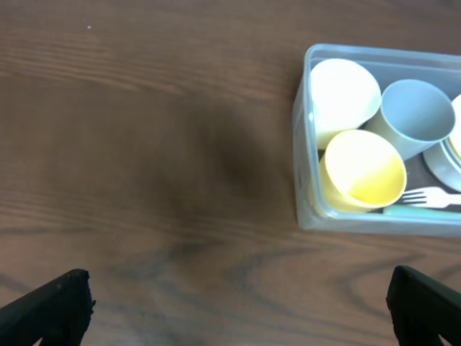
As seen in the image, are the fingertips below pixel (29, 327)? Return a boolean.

false

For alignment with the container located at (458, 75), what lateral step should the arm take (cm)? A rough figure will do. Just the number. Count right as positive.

25

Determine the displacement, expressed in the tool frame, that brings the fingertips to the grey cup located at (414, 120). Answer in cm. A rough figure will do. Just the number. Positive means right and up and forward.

(20, -3, 27)

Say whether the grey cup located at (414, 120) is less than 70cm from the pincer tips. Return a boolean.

true

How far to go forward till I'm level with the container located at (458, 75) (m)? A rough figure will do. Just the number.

0.29

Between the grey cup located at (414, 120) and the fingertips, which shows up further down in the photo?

the fingertips

